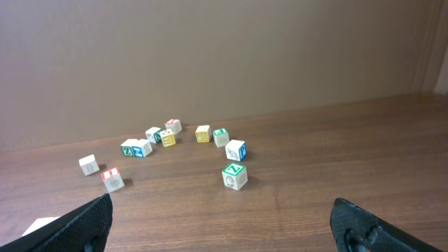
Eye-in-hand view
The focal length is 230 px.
Say how far the whitish cube at (235, 147) is from the baseball cube at (235, 171). Answer: They're about 79 millimetres apart.
Determine whether the baseball cube at (235, 171) or the whitish cube at (235, 147) is closer to the camera. Answer: The baseball cube is closer.
gripper aperture needed for the baseball cube at (235, 171)? Answer: Close to 41 millimetres.
